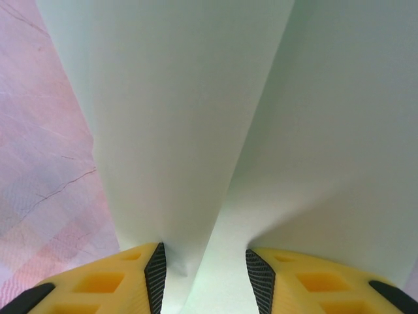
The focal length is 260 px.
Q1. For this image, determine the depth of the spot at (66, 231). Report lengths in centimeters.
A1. About 14.4 cm from the camera.

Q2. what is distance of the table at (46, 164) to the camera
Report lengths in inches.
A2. Estimated at 4.4 in.

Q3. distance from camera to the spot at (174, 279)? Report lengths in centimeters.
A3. 11.9 cm.

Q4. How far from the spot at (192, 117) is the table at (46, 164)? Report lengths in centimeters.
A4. I'd say 8.1 cm.

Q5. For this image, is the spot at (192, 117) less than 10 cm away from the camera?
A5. yep

